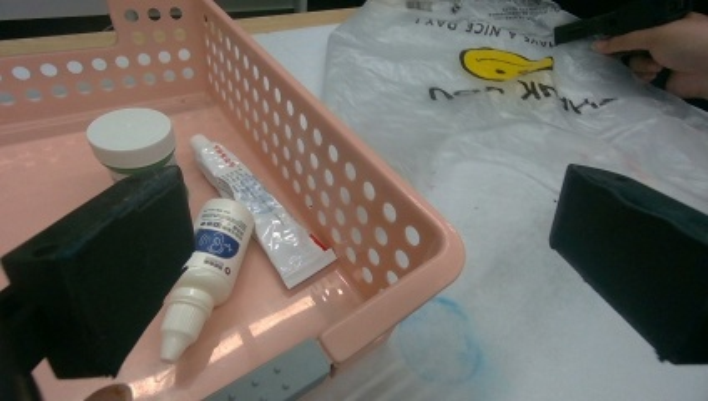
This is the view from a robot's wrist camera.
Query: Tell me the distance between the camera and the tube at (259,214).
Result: 21 centimeters
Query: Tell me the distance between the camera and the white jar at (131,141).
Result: 19 centimeters
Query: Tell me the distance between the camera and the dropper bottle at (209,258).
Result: 17 centimeters
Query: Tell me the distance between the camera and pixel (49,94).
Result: 26 centimeters
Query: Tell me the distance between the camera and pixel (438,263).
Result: 12 centimeters
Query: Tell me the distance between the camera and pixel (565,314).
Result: 21 centimeters
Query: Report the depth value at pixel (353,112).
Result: 33 centimeters
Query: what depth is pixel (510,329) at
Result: 20 centimeters
